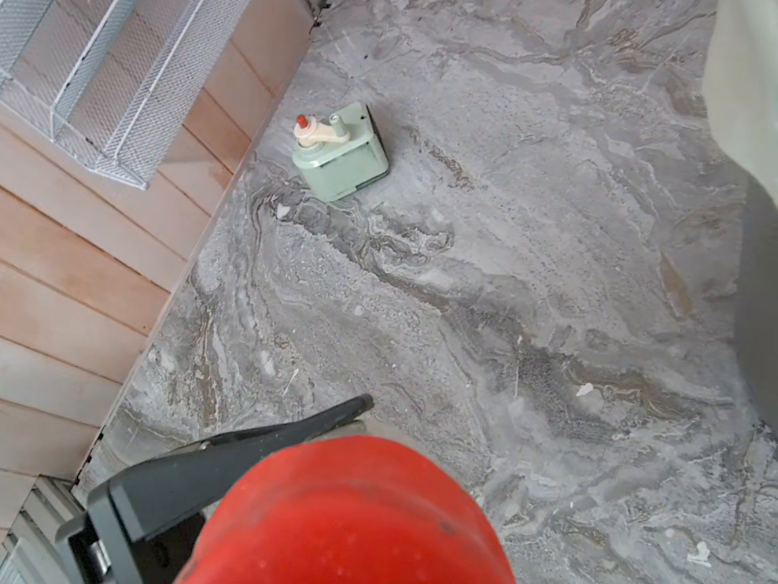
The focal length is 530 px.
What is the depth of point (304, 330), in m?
0.55
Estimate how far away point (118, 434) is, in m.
0.64
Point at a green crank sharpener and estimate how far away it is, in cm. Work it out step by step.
Location: (337, 156)
Edges: (297, 167), (377, 133)
Apparent size = sqrt((377 - 297)^2 + (167 - 133)^2) = 87 px
Real size ≈ 8.6 cm
Depth = focal length * real size / apparent size = 530 * 8.6 / 87 = 52.4 cm
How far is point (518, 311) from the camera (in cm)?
44.1
